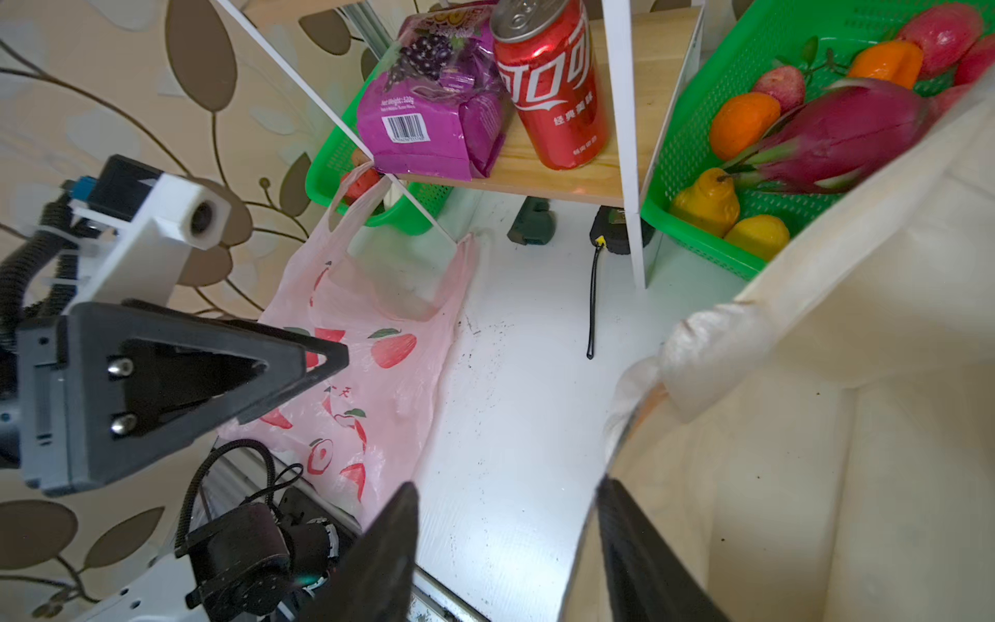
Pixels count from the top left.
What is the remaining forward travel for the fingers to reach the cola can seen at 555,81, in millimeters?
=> Approximately 204 mm.
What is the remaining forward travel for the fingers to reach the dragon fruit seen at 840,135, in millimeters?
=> Approximately 278 mm.
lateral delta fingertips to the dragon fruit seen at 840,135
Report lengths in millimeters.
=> Something like 300 mm to the right.
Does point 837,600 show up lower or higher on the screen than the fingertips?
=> Point 837,600 is lower in the picture.
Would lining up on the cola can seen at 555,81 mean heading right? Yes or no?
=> yes
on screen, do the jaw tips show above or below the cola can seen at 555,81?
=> In the picture, the jaw tips are below the cola can seen at 555,81.
